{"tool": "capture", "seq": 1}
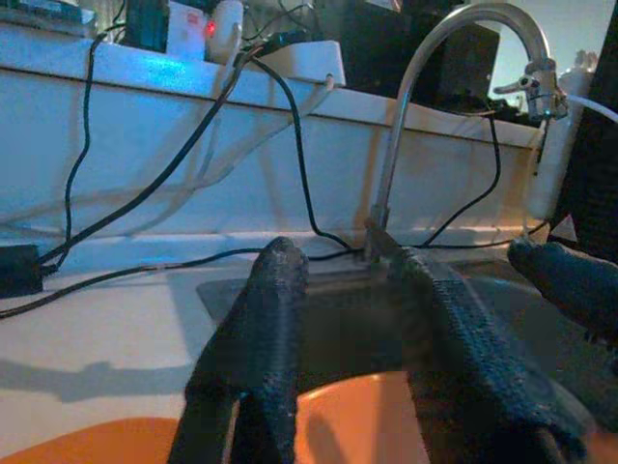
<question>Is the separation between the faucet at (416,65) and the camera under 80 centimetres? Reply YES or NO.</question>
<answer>YES</answer>
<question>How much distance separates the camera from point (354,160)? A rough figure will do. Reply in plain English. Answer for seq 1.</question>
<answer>Somewhere near 57 centimetres.</answer>
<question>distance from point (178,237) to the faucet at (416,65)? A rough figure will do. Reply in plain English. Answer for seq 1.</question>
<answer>I get 37 centimetres.</answer>
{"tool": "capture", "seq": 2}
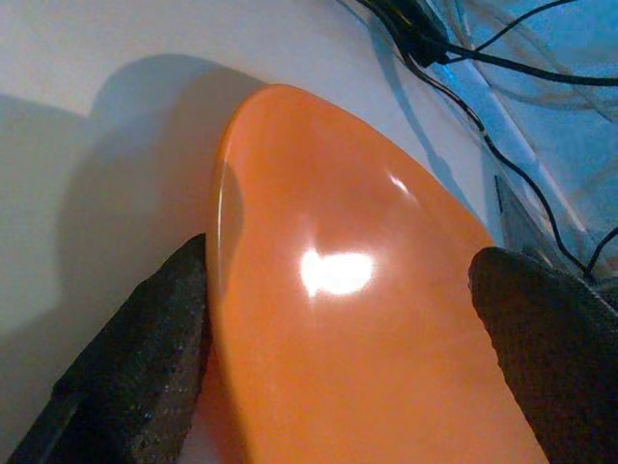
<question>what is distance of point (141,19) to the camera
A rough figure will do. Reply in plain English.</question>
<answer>The depth is 13 centimetres.</answer>
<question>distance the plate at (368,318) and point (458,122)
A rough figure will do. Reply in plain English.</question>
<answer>About 32 centimetres, straight-line.</answer>
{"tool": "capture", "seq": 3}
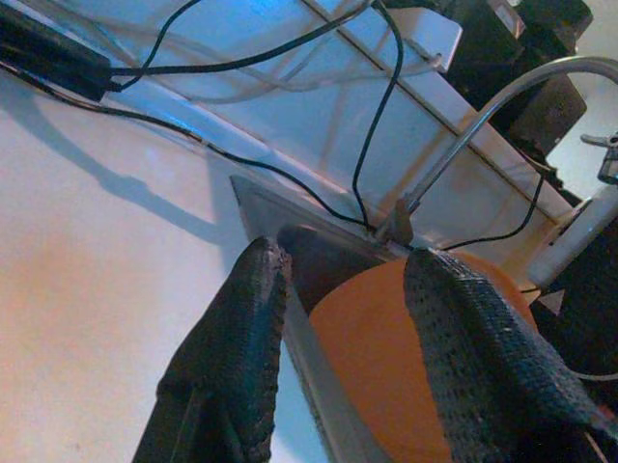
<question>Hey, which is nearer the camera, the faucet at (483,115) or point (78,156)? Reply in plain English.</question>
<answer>Point (78,156).</answer>
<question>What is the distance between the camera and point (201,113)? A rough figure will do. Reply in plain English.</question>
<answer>It's 46 centimetres away.</answer>
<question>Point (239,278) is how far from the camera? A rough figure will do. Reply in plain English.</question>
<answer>Roughly 8 centimetres from the viewpoint.</answer>
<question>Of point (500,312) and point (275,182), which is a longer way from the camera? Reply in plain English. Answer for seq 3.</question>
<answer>Point (275,182), by depth.</answer>
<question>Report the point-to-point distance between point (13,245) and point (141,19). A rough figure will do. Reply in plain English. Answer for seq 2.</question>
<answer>9 centimetres or so.</answer>
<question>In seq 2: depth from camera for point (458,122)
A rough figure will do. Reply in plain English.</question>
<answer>Maybe 41 centimetres.</answer>
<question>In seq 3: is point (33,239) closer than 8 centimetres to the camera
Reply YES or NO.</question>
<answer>NO</answer>
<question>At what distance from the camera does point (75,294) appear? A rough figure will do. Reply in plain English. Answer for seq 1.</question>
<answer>About 38 centimetres from the camera.</answer>
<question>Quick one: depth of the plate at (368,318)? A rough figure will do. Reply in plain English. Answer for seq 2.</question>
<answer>16 centimetres from the camera.</answer>
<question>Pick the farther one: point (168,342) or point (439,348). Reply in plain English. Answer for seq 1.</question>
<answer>I think point (168,342).</answer>
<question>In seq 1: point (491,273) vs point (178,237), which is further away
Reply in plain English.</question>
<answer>Point (491,273) sits farther back.</answer>
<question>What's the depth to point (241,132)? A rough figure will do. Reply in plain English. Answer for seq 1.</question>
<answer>About 46 centimetres.</answer>
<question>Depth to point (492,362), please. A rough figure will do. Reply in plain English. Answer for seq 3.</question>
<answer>Point (492,362) sits about 6 centimetres away.</answer>
